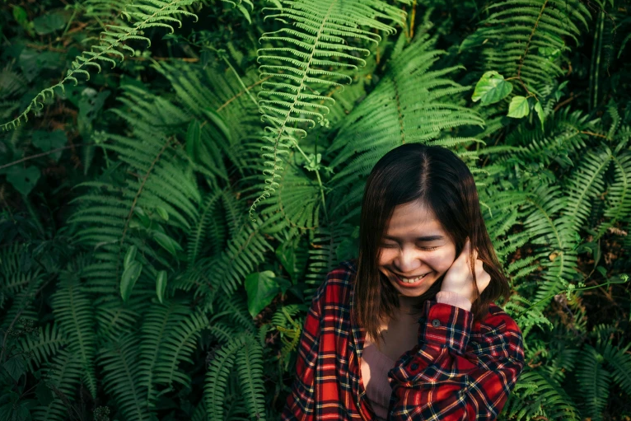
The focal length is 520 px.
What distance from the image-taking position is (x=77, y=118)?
338cm

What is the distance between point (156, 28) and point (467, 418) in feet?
9.58

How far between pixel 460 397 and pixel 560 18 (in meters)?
1.92

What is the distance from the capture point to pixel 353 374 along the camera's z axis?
197 cm

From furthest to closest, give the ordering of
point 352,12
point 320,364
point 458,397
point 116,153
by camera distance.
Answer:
point 116,153 → point 352,12 → point 320,364 → point 458,397

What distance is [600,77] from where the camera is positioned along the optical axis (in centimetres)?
274

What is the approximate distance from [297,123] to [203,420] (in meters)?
1.56

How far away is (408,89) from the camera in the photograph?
2.60 m

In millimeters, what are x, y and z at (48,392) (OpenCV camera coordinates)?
(-1200, 817, 2337)

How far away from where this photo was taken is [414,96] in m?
2.58

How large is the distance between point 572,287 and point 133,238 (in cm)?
210

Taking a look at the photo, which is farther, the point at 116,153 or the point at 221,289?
the point at 116,153

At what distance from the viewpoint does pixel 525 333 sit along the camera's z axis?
233 centimetres

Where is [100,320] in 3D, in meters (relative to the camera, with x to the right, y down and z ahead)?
(-1.11, 0.57, 2.68)

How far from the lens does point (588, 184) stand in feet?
8.40

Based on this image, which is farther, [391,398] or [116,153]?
[116,153]

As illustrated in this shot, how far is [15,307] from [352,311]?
194 centimetres

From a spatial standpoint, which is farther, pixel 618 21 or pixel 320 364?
pixel 618 21

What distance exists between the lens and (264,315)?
8.99 feet

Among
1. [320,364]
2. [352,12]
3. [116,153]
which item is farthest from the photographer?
[116,153]

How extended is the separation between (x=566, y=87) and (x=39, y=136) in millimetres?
3148

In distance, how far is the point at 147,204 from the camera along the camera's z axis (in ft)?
9.00

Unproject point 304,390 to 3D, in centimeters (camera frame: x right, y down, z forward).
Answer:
(-5, 73, 212)
